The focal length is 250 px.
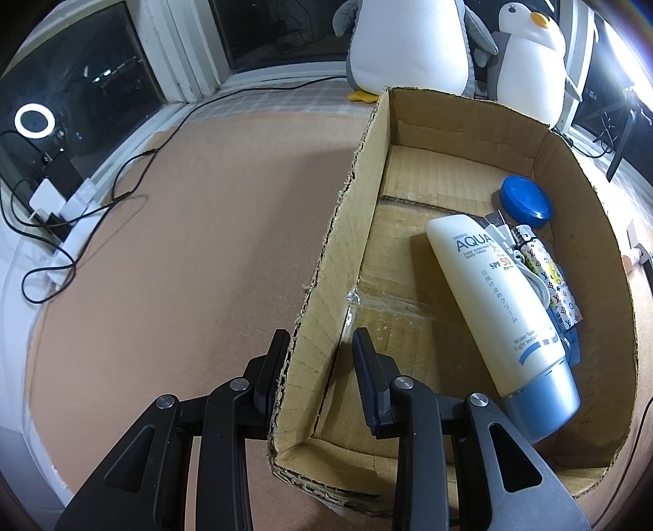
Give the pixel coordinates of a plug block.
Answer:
[61,204]

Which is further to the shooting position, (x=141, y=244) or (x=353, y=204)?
(x=141, y=244)

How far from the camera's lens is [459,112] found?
6.51 inches

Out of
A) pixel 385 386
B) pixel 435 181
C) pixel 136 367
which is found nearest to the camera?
pixel 385 386

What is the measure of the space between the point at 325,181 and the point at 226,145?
0.15 m

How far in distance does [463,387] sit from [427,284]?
2.55 inches

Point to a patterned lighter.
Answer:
[547,278]

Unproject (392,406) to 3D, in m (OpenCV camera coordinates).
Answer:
(0.023, 0.044, 0.071)

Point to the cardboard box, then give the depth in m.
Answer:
[327, 253], 0.091 m

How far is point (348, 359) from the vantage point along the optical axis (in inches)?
4.98

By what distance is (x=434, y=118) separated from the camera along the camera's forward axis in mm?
180

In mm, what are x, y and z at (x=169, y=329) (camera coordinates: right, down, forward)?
(-111, 41, 154)

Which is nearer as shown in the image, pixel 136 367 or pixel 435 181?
pixel 136 367

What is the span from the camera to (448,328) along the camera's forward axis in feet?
0.41

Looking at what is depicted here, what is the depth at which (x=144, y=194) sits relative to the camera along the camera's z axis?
246 mm

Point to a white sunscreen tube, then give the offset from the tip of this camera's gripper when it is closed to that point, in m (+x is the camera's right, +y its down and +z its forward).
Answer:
[502, 311], offset (0.087, -0.016, -0.033)

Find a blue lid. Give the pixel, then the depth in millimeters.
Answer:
(527, 202), 140 millimeters

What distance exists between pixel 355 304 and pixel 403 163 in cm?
13.5

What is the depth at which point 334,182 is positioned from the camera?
0.660ft

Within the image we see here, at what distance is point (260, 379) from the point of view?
0.08 m

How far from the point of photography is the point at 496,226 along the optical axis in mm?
142

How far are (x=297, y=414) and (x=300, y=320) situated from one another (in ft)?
0.12
